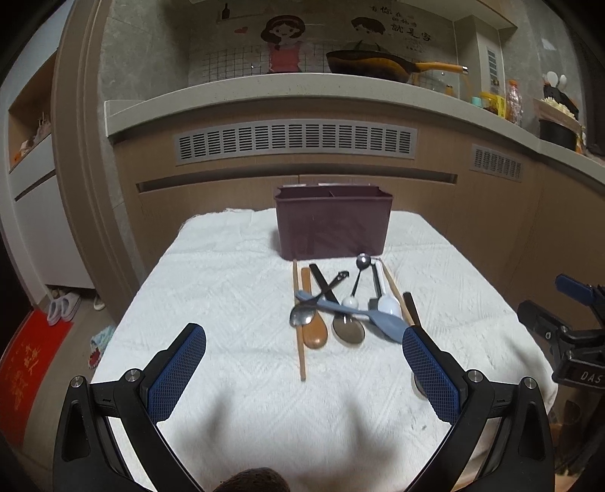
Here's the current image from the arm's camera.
[request] Could you estimate how far the point at [191, 192] is from the camera (cm)? Tell me briefly.
[reply] Measured from the camera, the point at [191, 192] is 53.0 cm away.
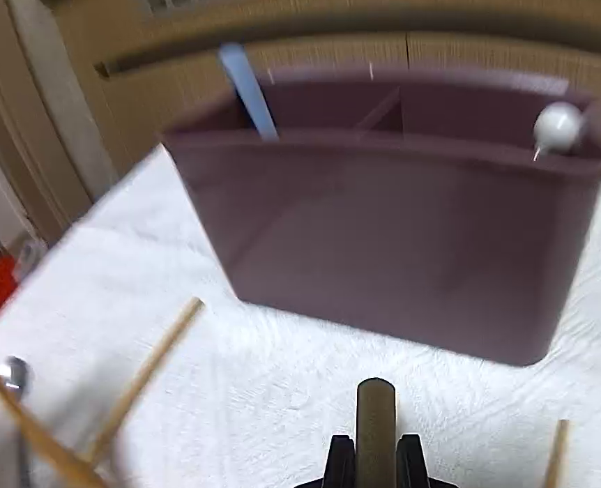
[request] Could you estimate how far the point at [491, 37] is from the camera (cm)? Tell me briefly.
[reply] Measured from the camera, the point at [491, 37] is 29.1 cm away.
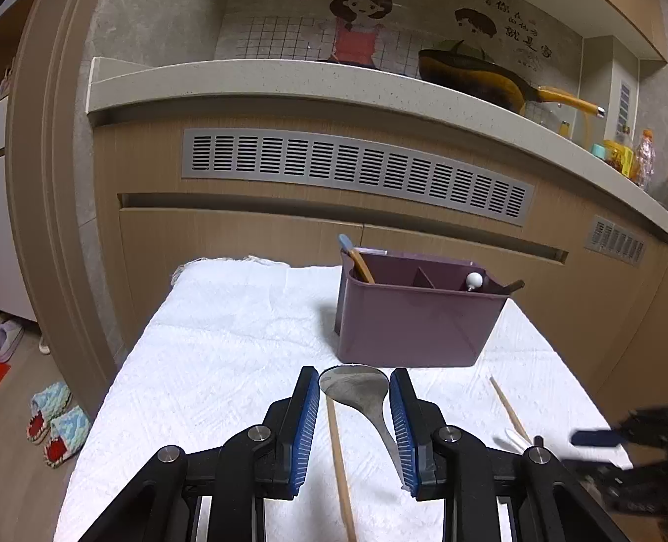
[request] Could you estimate how far the point at [126, 371] is from the camera (cm)? Tell me briefly.
[reply] Measured from the camera, the point at [126, 371] is 26.1 cm away.
